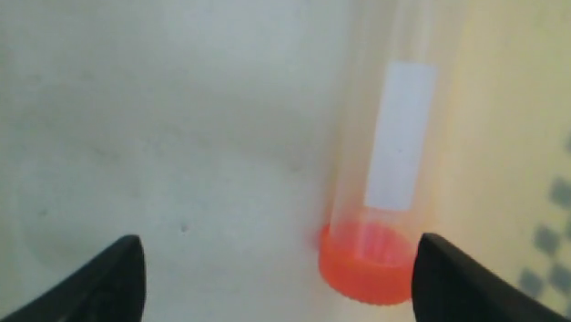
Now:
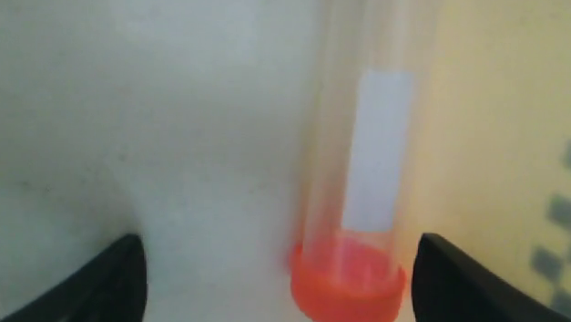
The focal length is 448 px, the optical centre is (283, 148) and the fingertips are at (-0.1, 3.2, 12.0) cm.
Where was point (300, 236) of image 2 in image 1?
[328, 217]
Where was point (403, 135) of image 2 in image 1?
[424, 123]
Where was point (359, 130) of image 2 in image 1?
[383, 117]
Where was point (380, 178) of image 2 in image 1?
[401, 161]
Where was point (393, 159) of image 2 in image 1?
[414, 144]
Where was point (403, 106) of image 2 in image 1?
[424, 96]
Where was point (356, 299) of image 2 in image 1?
[376, 271]
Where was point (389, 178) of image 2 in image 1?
[409, 162]
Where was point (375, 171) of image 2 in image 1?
[397, 155]
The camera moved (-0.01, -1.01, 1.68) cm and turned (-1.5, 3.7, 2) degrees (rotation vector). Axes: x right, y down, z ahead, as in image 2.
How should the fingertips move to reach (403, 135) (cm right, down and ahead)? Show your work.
In image 1: (424, 123)
Lens distortion: small
Without the rotation = (424, 123) rotated by (1.5, -3.7, -2) degrees = (392, 107)
Disparity in y = 107 - 135 = -28 px
Pixels from centre = 107 - 148 = -41 px
Depth = (focal length * move down - pixels from centre * move ahead) / disparity = (448 * (-1.01) - (-41) * 1.68) / (-28) = (-452.48 - (-68.88)) / (-28) = -383.6 / (-28) = 13.7 cm
Right of the camera = (x - centre x) * depth / focal length = (403 - 283) * 13.7 / 448 = 3.7 cm
Down from the camera = (y - centre y) * depth / focal length = (135 - 148) * 13.7 / 448 = -0.4 cm
Offset = (right, down, depth) - fingertips = (3.7, -0.4, 13.7) - (-0.1, 3.2, 12.0) = (3.8, -3.6, 1.7) cm
Would closing now pinch that exact spot? no
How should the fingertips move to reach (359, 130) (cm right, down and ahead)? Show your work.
In image 1: (383, 117)
Lens distortion: small
Without the rotation = (383, 117) rotated by (1.5, -3.7, -2) degrees = (352, 103)
Disparity in y = 103 - 130 = -27 px
Pixels from centre = 103 - 148 = -45 px
Depth = (focal length * move down - pixels from centre * move ahead) / disparity = (448 * (-1.01) - (-45) * 1.68) / (-27) = (-452.48 - (-75.6)) / (-27) = -376.88 / (-27) = 14.0 cm
Right of the camera = (x - centre x) * depth / focal length = (359 - 283) * 14.0 / 448 = 2.4 cm
Down from the camera = (y - centre y) * depth / focal length = (130 - 148) * 14.0 / 448 = -0.6 cm
Offset = (right, down, depth) - fingertips = (2.4, -0.6, 14.0) - (-0.1, 3.2, 12.0) = (2.5, -3.8, 2.0) cm
Would closing now pinch that exact spot? no
